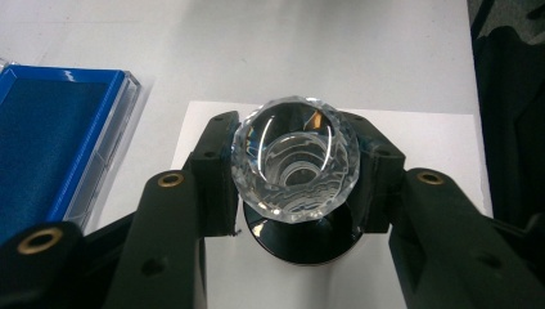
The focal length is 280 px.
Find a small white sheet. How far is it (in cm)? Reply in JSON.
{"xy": [417, 140], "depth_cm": 13.3}
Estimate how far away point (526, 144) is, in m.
0.167
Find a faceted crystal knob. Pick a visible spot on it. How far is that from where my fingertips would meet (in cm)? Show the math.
Where the fingertips would meet: pixel (285, 142), depth ≈ 10.8 cm
Faceted crystal knob: pixel (296, 157), depth ≈ 9.2 cm
Ahead = object depth − fingertip depth = 9.2 − 10.8 = -1.6 cm
Right of the fingertips ≈ 0.3 cm
Down from the fingertips ≈ 0.6 cm
Straight-line distance = √(ahead² + right² + down²) = √((-1.6)² + 0.3² + 0.6²) = 1.7 cm
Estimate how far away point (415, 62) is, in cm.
14.9
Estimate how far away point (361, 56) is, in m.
0.156
